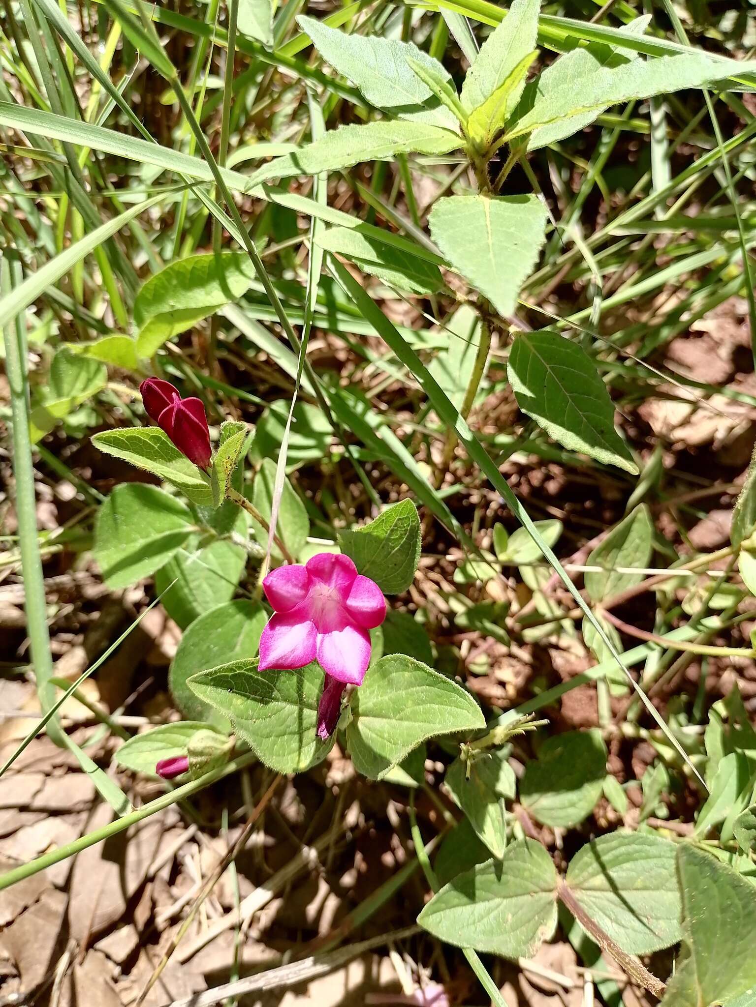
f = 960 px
Between the point at column 227, row 282 and the green leaf located at column 604, row 89, the greater distance from the camera belongs to the point at column 227, row 282.
Judging by eye, the drooping leaf located at column 360, row 147 is 8 inches from the camera.
The range from the camera to the dark red flower bud located at column 178, row 419 is 8 inches.
The point at column 287, row 584 is at a depth of 8 inches.
From the viewpoint of this photo, the flower petal located at column 287, row 641 is 8 inches away.
The depth of the point at column 123, row 551 is 10 inches.
Seen from the camera, the point at column 39, row 832 lies at a depth of 11 inches.
